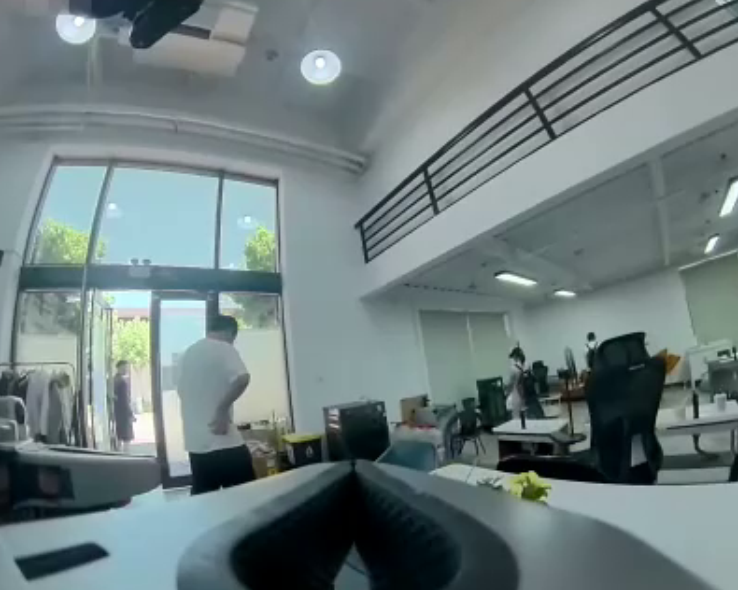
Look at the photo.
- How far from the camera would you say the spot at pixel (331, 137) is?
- 175.1in
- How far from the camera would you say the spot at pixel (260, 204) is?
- 156.7in
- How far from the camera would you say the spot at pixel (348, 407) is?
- 108.4in
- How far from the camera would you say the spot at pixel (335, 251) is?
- 163.3in
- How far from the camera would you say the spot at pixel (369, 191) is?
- 175.4in
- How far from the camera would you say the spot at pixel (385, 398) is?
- 150.8in
